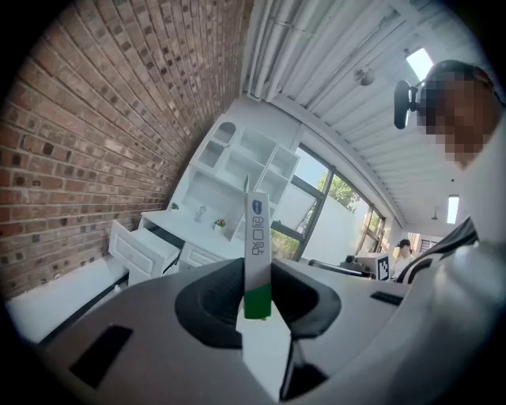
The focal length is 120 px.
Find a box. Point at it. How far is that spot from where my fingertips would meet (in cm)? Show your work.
Where the fingertips would meet: at (262, 256), depth: about 11.0 cm
Box: at (257, 253), depth: about 9.4 cm
Ahead = object depth - fingertip depth = 9.4 - 11.0 = -1.6 cm
Right of the fingertips: about -0.6 cm
Down from the fingertips: about -1.0 cm
Distance = sqrt(ahead^2 + right^2 + down^2) = sqrt((-1.6)^2 + (-0.6)^2 + (-1.0)^2) = 2.0 cm
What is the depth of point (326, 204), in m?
2.09
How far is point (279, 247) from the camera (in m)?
1.93
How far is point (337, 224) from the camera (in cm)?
214.1
